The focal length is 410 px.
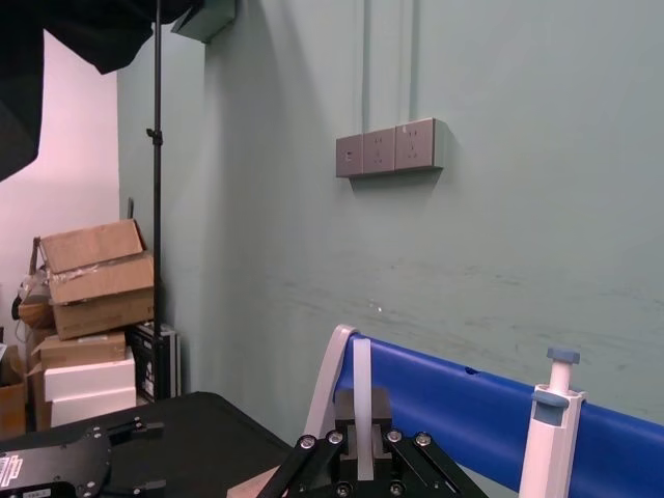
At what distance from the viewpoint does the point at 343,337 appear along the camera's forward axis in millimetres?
398

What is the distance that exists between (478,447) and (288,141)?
0.97 meters

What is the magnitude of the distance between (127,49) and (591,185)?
1.26 meters

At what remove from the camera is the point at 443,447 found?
1.018 feet

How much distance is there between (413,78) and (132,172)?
194.1 cm

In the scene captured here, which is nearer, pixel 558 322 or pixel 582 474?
pixel 582 474

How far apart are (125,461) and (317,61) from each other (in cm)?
93.6

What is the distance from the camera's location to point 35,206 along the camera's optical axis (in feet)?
7.38

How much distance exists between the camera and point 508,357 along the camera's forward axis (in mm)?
675

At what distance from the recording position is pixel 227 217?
1401mm

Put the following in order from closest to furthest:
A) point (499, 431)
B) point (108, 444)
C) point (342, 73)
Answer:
1. point (499, 431)
2. point (108, 444)
3. point (342, 73)

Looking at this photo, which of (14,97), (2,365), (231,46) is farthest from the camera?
(2,365)

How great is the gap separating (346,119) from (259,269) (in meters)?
0.54

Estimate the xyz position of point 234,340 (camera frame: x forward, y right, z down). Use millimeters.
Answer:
(1393, -345, 291)

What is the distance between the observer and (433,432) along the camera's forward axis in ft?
1.05

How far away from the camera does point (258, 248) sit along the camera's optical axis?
125.4cm

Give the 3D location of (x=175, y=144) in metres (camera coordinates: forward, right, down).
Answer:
(1.737, -0.685, -0.474)

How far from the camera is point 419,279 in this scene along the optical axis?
0.81m

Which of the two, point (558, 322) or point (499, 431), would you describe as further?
point (558, 322)

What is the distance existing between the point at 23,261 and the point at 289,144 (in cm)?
198.9

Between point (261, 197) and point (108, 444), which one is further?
point (261, 197)

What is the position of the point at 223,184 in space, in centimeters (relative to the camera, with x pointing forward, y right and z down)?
(141.9, -39.1, -24.8)

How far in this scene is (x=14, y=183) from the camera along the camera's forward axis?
7.164 feet
